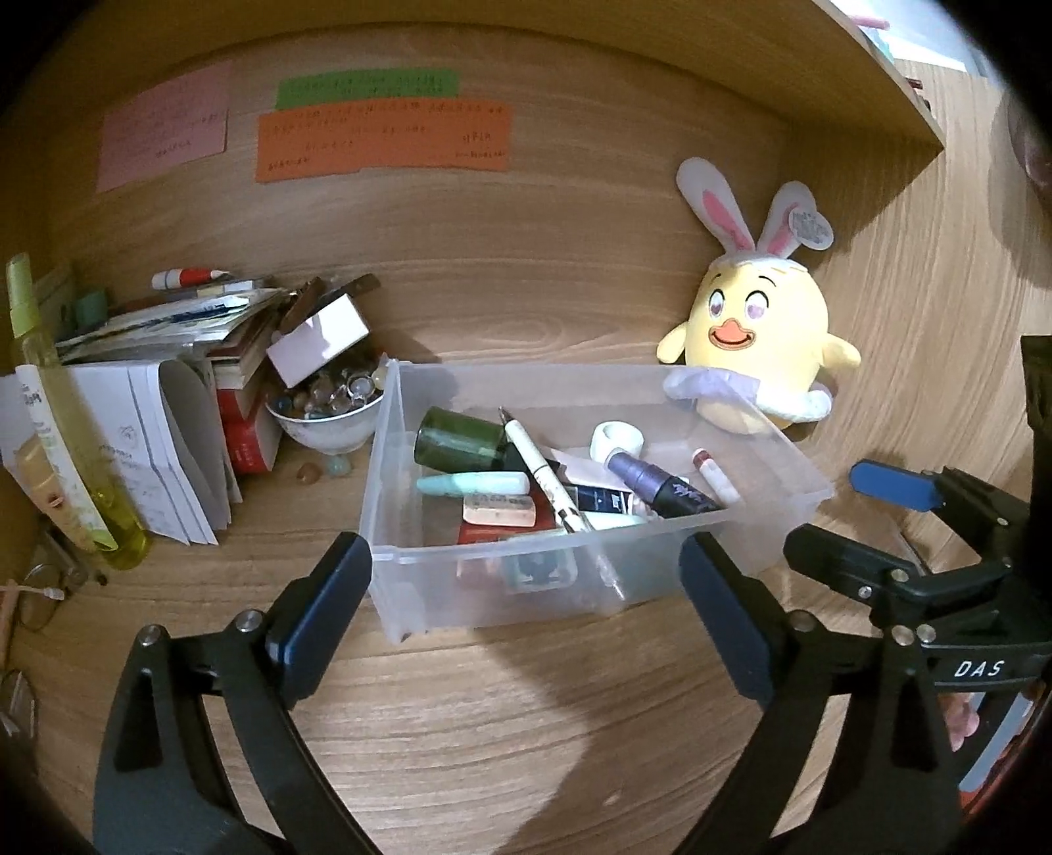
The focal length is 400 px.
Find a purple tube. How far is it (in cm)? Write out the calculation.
Position in the image: (657, 487)
Edge pixels: (651, 509), (669, 473)
Size in pixels = √((669 - 651)² + (509 - 473)²) = 40 px
True size ≈ 2.5 cm
Depth = focal length × true size / size in pixels = 400 × 2.5 / 40 = 25.0 cm
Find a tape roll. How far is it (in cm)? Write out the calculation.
Position in the image: (614, 441)
Edge pixels: (590, 442), (644, 442)
Size in pixels = 644 - 590 = 54 px
True size ≈ 4.2 cm
Depth = focal length × true size / size in pixels = 400 × 4.2 / 54 = 31.1 cm
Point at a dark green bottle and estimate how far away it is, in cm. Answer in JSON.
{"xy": [460, 448], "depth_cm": 25.3}
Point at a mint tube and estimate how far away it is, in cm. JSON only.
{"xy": [473, 485], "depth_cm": 23.6}
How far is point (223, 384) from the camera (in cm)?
21.0
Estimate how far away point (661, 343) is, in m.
0.427
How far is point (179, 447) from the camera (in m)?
0.166
